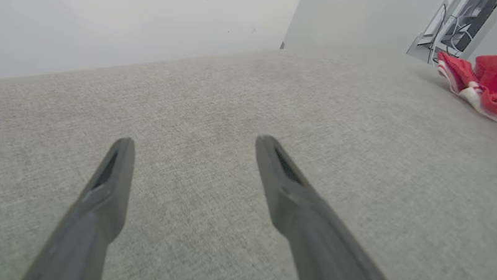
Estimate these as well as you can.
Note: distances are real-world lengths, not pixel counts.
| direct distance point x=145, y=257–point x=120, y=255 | 1.0 centimeters |
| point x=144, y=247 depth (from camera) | 12.7 centimeters |
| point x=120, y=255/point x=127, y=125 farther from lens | point x=127, y=125 |
